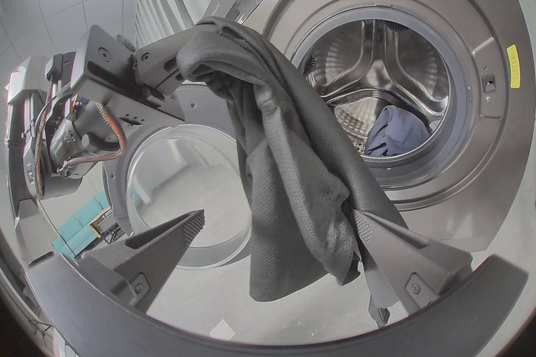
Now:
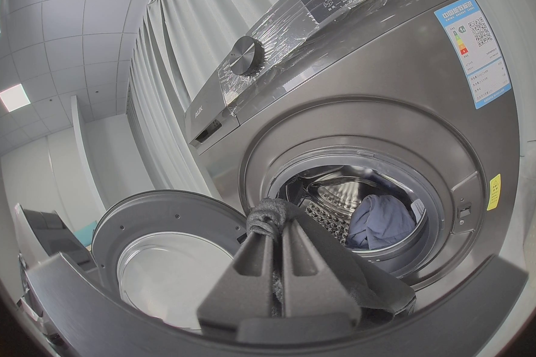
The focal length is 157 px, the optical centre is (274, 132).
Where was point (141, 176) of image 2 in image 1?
hidden
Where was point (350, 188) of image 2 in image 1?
[367, 107]
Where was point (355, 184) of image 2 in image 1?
[373, 100]
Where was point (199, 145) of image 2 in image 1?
hidden
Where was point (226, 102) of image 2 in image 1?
out of view
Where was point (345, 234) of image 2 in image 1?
[361, 153]
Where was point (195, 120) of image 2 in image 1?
hidden
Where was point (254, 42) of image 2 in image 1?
out of view
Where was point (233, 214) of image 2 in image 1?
hidden
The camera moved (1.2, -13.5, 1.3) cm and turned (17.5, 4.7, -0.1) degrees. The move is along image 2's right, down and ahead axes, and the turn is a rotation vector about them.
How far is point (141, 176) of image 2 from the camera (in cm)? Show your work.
In image 1: hidden, so can't triangulate
Estimated depth ≈ 265.6 cm
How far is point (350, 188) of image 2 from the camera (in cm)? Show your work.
In image 1: (367, 107)
Lens distortion: too large to triangulate
Estimated depth ≈ 50.7 cm
